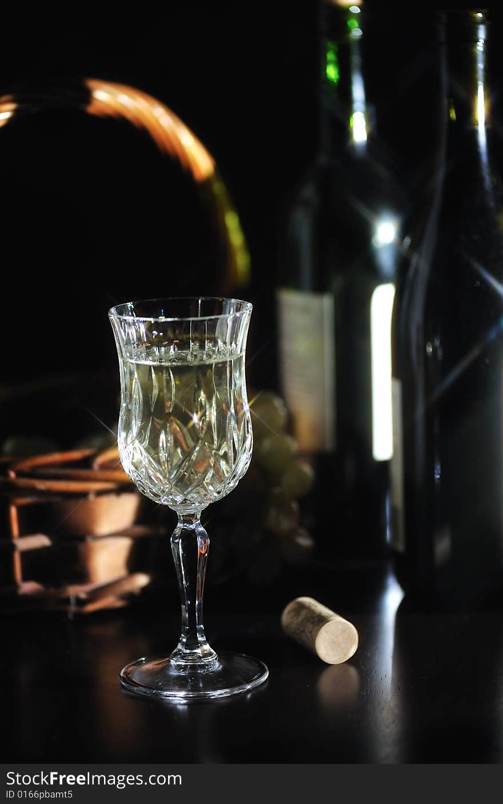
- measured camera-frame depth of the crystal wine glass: 710 millimeters
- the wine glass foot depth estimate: 721 millimeters
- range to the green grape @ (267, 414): 884 millimeters
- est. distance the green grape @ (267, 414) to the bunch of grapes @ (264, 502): 54 millimeters
